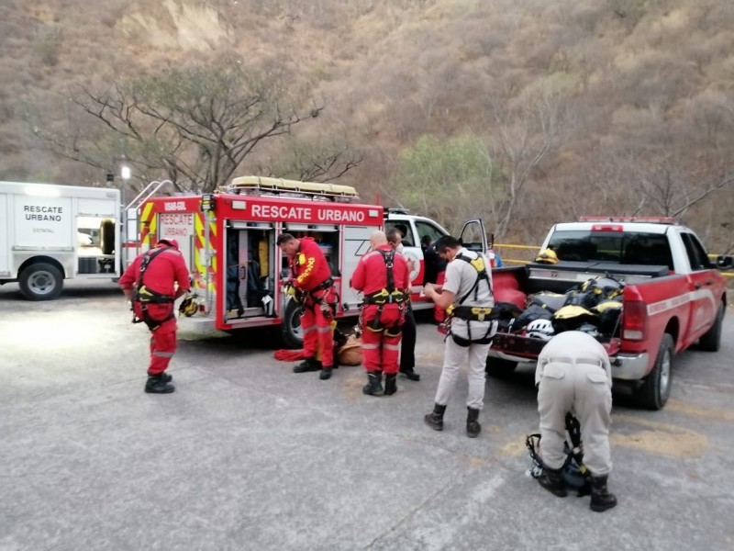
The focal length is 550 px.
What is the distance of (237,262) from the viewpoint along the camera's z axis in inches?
268

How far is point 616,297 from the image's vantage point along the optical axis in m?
5.04

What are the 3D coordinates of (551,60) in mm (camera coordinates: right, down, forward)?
(11812, -13746, 34906)

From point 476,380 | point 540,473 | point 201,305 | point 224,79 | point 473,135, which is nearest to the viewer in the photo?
point 540,473

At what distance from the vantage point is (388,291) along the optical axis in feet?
17.3

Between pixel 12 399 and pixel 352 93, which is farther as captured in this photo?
pixel 352 93

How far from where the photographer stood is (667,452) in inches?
158

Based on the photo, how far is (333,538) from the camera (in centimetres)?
284

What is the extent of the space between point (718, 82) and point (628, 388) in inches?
1101

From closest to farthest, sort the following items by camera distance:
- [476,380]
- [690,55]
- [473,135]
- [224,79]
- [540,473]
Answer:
[540,473] < [476,380] < [224,79] < [473,135] < [690,55]

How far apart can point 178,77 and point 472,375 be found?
1805 centimetres

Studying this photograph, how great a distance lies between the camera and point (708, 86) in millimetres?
26750

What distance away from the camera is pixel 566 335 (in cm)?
337

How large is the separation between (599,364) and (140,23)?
59915 millimetres

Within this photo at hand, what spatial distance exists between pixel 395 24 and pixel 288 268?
56.4 meters

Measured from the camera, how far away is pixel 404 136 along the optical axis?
33.4 metres

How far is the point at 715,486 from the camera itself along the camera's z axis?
3484 millimetres

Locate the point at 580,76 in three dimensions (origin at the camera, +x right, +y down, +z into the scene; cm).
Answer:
(1225, -1141, 3138)

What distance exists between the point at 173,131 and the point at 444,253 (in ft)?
77.4

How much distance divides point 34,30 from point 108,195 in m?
49.2

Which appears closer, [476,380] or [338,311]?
[476,380]

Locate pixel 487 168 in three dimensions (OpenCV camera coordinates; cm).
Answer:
(467, -413, 2112)

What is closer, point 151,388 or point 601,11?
point 151,388
